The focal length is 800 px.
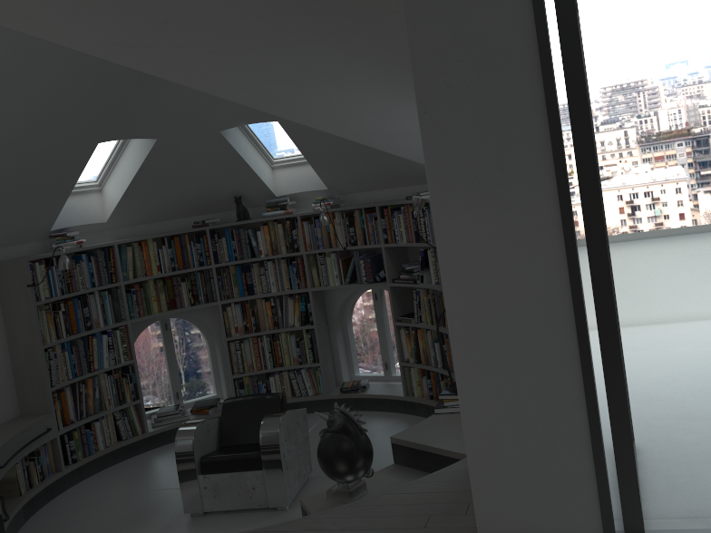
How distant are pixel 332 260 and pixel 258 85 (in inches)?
160

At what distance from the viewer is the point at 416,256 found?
776 centimetres

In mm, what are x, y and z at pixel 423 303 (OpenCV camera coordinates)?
(620, 335, 7372)

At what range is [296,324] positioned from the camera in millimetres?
8301

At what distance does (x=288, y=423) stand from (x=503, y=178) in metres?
3.51

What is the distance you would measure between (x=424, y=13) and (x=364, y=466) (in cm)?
254

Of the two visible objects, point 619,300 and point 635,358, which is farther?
point 619,300

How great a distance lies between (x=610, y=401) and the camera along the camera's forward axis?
326cm

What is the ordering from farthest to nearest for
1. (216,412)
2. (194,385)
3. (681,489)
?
(194,385) > (216,412) > (681,489)

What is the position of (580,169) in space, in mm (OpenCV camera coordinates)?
(899, -385, 3157)

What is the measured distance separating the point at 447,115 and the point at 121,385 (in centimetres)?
558

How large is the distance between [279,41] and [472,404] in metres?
1.88

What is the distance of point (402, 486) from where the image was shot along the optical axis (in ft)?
14.0

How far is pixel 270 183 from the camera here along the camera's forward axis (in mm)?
8247

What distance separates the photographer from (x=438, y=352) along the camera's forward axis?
730 centimetres

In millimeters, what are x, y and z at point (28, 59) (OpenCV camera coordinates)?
(-2029, -1288, 5013)

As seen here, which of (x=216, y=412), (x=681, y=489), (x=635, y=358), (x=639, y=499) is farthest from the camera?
(x=216, y=412)

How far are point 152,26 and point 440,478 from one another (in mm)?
2681

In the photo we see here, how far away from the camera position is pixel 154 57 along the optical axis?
3868mm

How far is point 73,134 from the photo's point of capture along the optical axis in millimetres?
6302

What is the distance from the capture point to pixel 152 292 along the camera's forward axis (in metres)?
8.06

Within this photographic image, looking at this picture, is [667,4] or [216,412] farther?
[667,4]
